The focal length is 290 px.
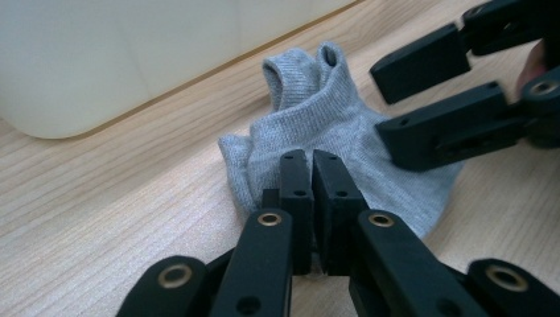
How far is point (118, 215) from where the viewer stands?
11.5 cm

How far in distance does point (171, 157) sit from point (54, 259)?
0.057 meters

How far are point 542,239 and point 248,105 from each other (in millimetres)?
142

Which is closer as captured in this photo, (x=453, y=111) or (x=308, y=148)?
(x=453, y=111)

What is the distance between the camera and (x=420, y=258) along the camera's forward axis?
5.6 cm

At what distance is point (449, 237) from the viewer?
11.2 centimetres

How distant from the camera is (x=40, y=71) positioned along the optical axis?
105 mm

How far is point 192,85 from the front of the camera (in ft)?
0.527

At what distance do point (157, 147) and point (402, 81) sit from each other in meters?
0.121

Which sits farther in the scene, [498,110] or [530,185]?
[530,185]

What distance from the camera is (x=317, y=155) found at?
94 mm

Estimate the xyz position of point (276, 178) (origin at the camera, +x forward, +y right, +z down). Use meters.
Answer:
(0.096, -0.001, 0.007)

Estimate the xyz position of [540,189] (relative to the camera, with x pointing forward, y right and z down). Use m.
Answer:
(0.128, 0.119, 0.014)

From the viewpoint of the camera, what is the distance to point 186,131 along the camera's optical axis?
0.141 meters

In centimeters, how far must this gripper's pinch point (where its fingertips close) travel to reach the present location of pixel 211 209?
4.1

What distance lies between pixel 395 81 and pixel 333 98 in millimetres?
49

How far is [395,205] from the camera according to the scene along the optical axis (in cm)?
9.8

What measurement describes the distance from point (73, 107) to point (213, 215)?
0.077m

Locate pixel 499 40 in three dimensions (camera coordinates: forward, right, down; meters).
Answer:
(0.122, 0.095, -0.051)

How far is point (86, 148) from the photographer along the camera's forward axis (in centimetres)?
13.3

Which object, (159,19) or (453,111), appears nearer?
(453,111)

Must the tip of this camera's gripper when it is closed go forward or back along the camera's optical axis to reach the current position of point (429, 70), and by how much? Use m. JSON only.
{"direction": "forward", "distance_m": 0.019}

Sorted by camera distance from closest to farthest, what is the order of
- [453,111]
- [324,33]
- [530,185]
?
[453,111]
[530,185]
[324,33]

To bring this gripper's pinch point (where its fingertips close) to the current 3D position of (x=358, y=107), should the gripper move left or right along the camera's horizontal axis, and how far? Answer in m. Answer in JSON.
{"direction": "right", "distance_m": 0.023}

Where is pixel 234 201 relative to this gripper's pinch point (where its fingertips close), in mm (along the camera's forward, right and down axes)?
(7, -29, 11)

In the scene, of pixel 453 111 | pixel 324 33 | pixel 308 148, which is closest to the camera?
pixel 453 111
